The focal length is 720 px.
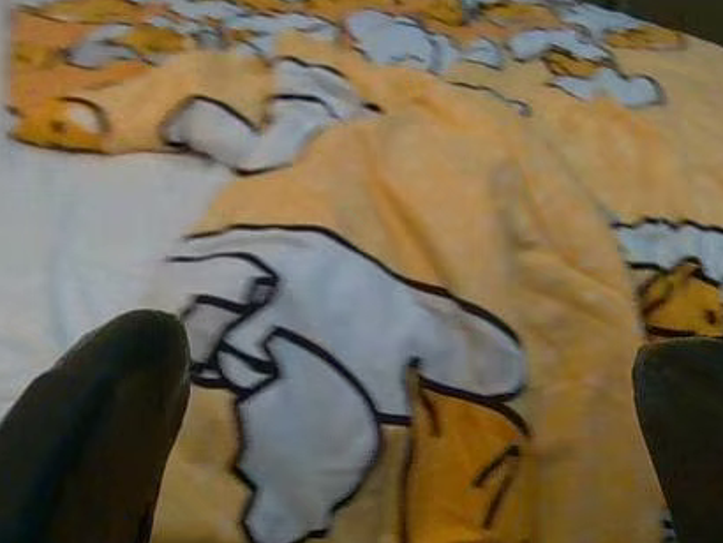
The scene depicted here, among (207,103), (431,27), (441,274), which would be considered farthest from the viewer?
(431,27)

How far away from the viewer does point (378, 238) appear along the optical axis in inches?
17.73

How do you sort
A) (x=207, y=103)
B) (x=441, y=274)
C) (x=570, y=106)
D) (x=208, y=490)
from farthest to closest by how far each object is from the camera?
(x=570, y=106) > (x=207, y=103) > (x=441, y=274) > (x=208, y=490)

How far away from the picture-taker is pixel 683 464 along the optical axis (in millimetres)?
89

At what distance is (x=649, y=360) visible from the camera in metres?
0.099

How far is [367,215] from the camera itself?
18.02 inches

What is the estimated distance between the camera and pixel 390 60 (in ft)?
2.574

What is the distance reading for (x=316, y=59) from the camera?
620 mm

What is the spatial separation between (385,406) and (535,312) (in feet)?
0.371

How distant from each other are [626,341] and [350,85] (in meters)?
0.303

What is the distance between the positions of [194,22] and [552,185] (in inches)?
22.96

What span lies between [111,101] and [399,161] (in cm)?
27.7

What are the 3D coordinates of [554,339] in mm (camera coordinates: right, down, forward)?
(119, 42, 448)

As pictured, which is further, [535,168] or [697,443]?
[535,168]

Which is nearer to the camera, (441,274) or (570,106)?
(441,274)

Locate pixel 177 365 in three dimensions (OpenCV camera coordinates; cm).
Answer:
(-2.6, 1.3, 10.0)

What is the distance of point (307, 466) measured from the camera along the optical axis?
0.389 metres

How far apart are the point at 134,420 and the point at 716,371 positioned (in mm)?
68

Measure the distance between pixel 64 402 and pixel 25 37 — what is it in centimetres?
86.6

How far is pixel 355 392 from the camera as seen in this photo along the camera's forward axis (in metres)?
0.405

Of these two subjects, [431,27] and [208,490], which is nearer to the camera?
[208,490]

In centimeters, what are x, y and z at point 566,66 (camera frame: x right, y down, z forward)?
(22.3, -22.3, 79.9)

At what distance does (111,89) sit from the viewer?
634 millimetres
